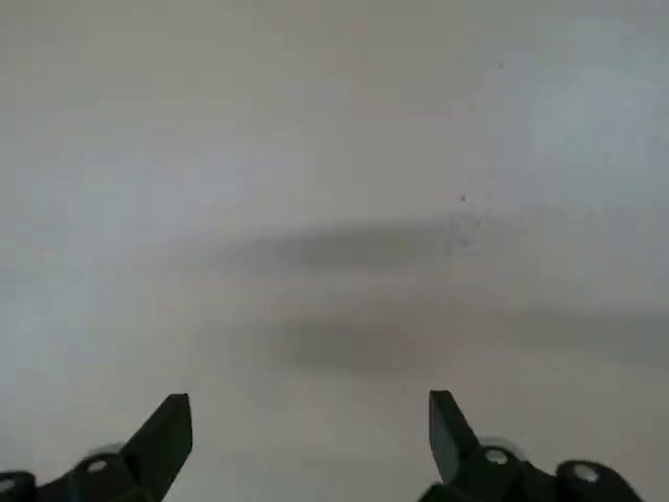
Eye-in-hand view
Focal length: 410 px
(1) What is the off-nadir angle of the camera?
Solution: About 21 deg.
